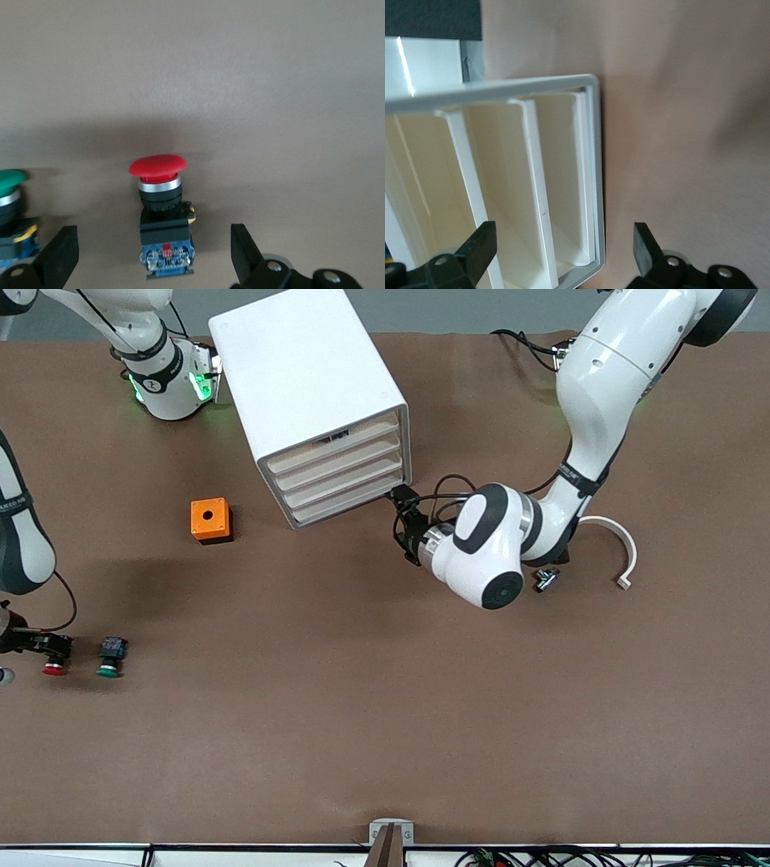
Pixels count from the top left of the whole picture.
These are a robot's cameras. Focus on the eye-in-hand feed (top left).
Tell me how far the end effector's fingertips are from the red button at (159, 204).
Estimated at 16 mm.
